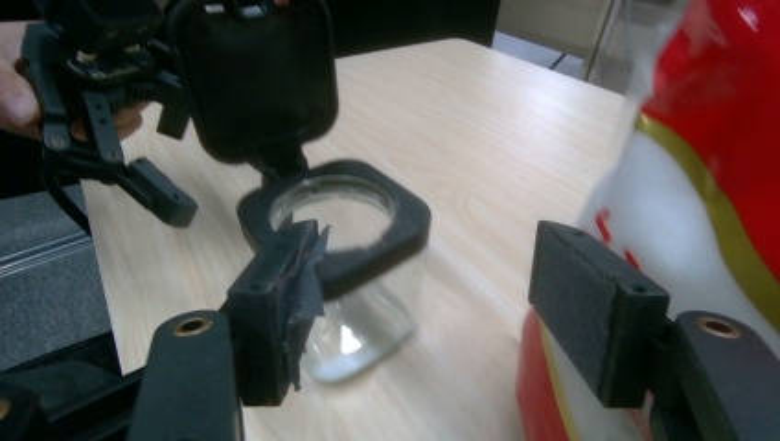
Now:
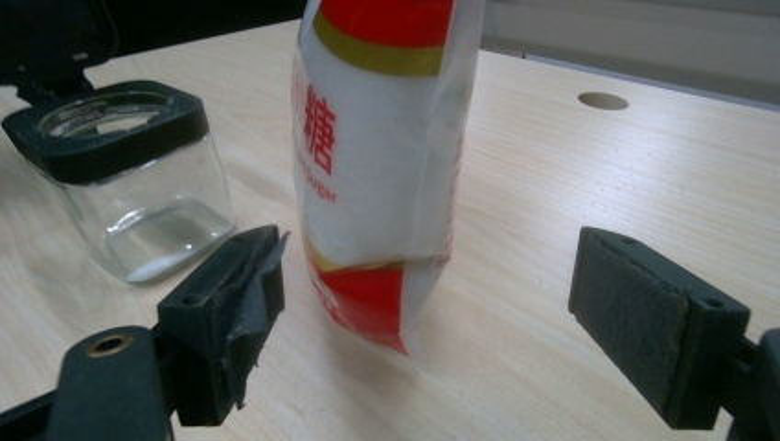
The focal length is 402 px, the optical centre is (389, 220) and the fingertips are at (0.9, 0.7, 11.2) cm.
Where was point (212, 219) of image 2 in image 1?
[402, 318]
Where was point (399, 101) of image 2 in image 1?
out of view
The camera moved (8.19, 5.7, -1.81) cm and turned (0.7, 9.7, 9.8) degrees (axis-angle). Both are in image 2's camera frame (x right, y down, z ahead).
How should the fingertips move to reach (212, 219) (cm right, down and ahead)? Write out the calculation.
In image 1: (402, 318)
Lens distortion: small
With the camera's turn undone = (402, 318) rotated by (-0.7, -9.7, -9.8) degrees = (351, 326)
Parallax in x = 351 − 212 = 139 px
Pixels from centre = 351 − 389 = -38 px
Depth = (focal length × move right − pixels from centre × move ahead) / parallax = (402 × 8.19 − (-38) × (-1.81)) / 139 = (3292.38 − 68.78) / 139 = 3223.6 / 139 = 23.2 cm
Right of the camera = (x − centre x) × depth / focal length = (212 − 389) × 23.2 / 402 = -10.2 cm
Down from the camera = (y − centre y) × depth / focal length = (219 − 220) × 23.2 / 402 = -0.1 cm
Offset = (right, down, depth) − fingertips = (-10.2, -0.1, 23.2) − (0.9, 0.7, 11.2) = (-11.1, -0.8, 12.0) cm
Is that point where the fingertips would close? no
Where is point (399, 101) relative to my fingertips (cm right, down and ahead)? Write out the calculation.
In image 1: out of view, so can't triangulate
Depth by eye ≈ 10.2 cm
Right of the camera = (x − centre x) × depth / focal length = (399 − 389) × 10.2 / 402 = 0.3 cm
Down from the camera = (y − centre y) × depth / focal length = (101 − 220) × 10.2 / 402 = -3.0 cm
Offset = (right, down, depth) − fingertips = (0.3, -3.0, 10.2) − (0.9, 0.7, 11.2) = (-0.6, -3.7, -1.0) cm
Is that point where the fingertips would close? no
